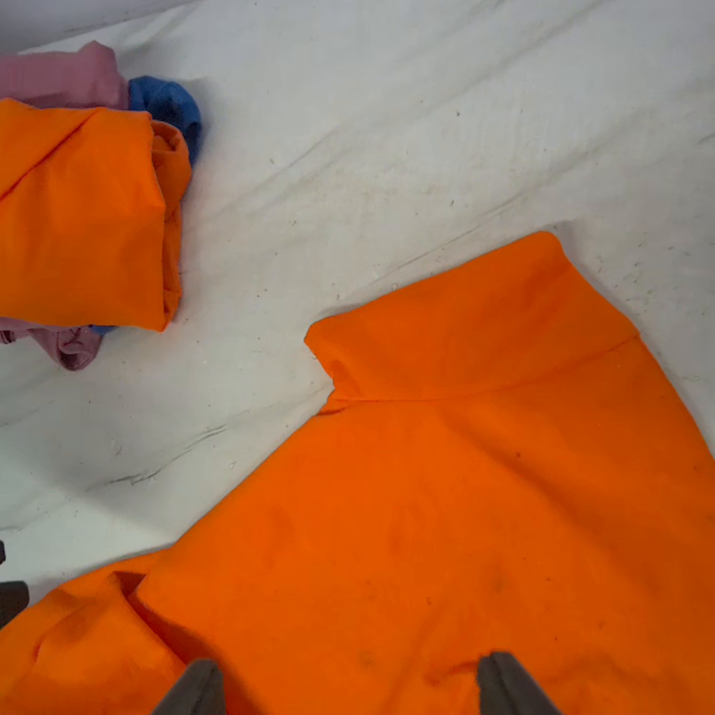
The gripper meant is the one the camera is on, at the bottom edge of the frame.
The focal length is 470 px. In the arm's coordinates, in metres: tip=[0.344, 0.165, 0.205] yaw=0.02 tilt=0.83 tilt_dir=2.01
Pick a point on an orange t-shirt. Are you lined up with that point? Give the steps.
Orange t-shirt: pixel (61, 184)
Spot straight below the gripper: (486, 606)
Gap right in the picture ≈ -0.289 m
Gap up in the picture ≈ 0.280 m
Picture right, in the arm's axes = (cos(yaw), sin(yaw)) = (cos(0.02), sin(0.02)) = (1.000, 0.020)
Picture up, in the arm's axes = (-sin(yaw), cos(yaw)) = (-0.020, 1.000)
Move = gap right * picture right + gap up * picture up = -0.289 * (1.000, 0.020) + 0.280 * (-0.020, 1.000) = (-0.295, 0.274) m
Target = tip + move = (0.344, 0.165) + (-0.295, 0.274) = (0.049, 0.439) m
Length of the move = sqrt((-0.295)^2 + 0.274^2) = 0.403 m
Lined up (within 0.02 m)? 0.403 >= 0.02, so no
